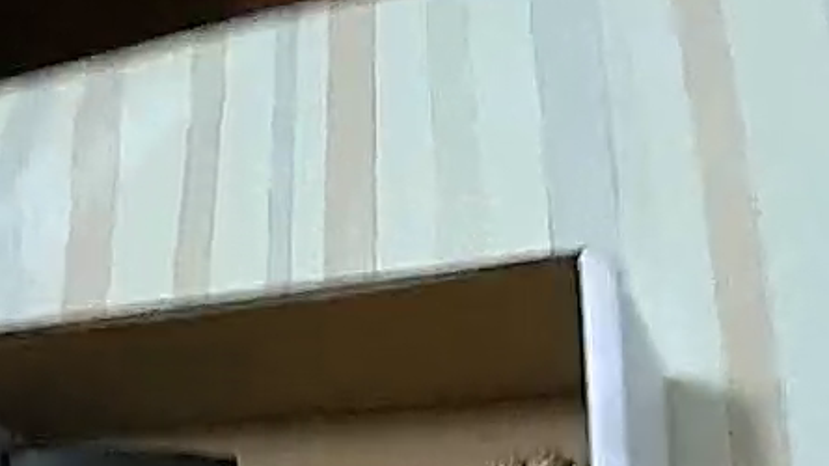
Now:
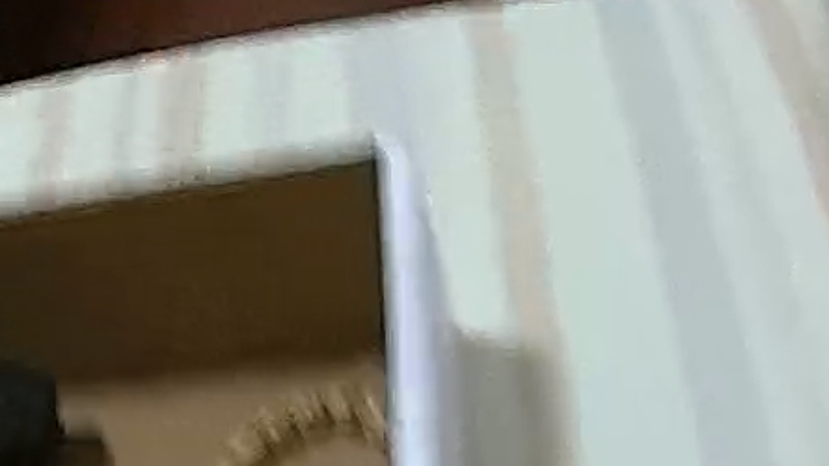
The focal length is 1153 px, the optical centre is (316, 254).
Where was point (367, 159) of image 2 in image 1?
[564, 256]
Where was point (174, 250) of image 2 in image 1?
[350, 331]
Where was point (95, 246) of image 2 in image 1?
[262, 332]
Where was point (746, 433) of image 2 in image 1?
out of view
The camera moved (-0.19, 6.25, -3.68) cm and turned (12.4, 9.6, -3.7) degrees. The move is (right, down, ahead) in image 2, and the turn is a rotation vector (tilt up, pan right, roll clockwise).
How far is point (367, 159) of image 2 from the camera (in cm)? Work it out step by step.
Match in image 1: (564, 256)
Lens distortion: small
Without the rotation = (564, 256) rotated by (-12.4, -9.6, 3.7) degrees = (361, 517)
Disparity in y = 517 - 159 = 358 px
Pixels from centre = 517 - 254 = 263 px
Depth = (focal length * move down - pixels from centre * move ahead) / disparity = (1153 * 6.25 - 263 * (-3.68)) / 358 = (7206.25 - (-967.84)) / 358 = 8174.09 / 358 = 22.8 cm
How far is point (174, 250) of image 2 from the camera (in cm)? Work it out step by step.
Match in image 1: (350, 331)
Lens distortion: small
Without the rotation = (350, 331) rotated by (-12.4, -9.6, 3.7) degrees = (139, 588)
Disparity in y = 588 - 250 = 338 px
Pixels from centre = 588 - 254 = 334 px
Depth = (focal length * move down - pixels from centre * move ahead) / disparity = (1153 * 6.25 - 334 * (-3.68)) / 338 = (7206.25 - (-1229.12)) / 338 = 8435.37 / 338 = 25.0 cm
